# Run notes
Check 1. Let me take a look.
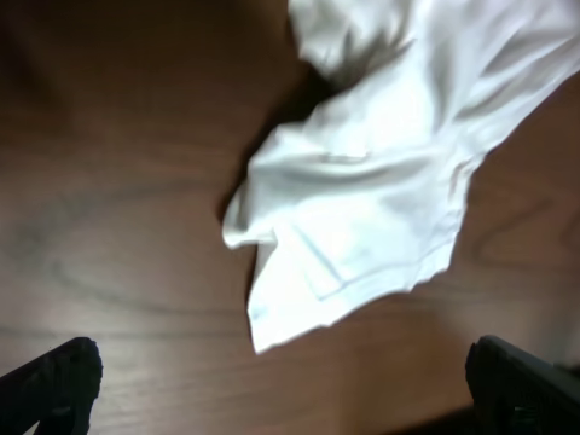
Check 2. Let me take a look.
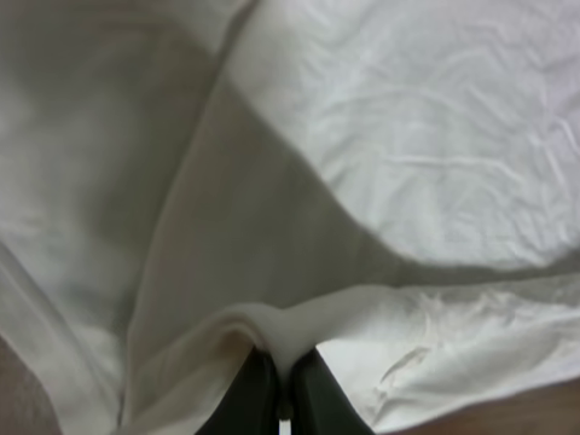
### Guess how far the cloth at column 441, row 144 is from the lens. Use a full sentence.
From where the picture was taken, the cloth at column 441, row 144 is about 24.6 cm away.

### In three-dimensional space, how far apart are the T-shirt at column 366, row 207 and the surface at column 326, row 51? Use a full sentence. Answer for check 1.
In the real scene, the T-shirt at column 366, row 207 and the surface at column 326, row 51 are separated by 9.5 cm, point to point.

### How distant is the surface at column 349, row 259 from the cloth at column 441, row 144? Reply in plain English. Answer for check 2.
Straight-line distance, the cloth at column 441, row 144 to the surface at column 349, row 259: 9.4 cm.

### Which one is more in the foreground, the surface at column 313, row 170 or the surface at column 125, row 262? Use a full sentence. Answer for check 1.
The nearer to the camera, of the surface at column 313, row 170 and the surface at column 125, row 262, is the surface at column 125, row 262.

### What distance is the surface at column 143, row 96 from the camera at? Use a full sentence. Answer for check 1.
The surface at column 143, row 96 appears at a camera distance of 17.1 cm.

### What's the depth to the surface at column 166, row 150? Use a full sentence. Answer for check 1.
The surface at column 166, row 150 has a depth from the camera of 18.1 cm.

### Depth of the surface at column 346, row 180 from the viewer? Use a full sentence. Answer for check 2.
Looking through the camera, the surface at column 346, row 180 is about 22.0 cm away.

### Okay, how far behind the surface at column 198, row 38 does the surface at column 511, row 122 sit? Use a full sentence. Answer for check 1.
The surface at column 511, row 122 is more remote from the camera than the surface at column 198, row 38 by 10.6 cm.

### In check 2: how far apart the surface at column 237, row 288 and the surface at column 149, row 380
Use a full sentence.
The distance from the surface at column 237, row 288 to the surface at column 149, row 380 is 5.9 cm.

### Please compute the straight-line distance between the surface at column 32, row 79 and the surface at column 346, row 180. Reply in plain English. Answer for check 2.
Straight-line distance, the surface at column 32, row 79 to the surface at column 346, row 180: 15.4 cm.

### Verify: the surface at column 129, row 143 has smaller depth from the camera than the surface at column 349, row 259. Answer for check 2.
yes

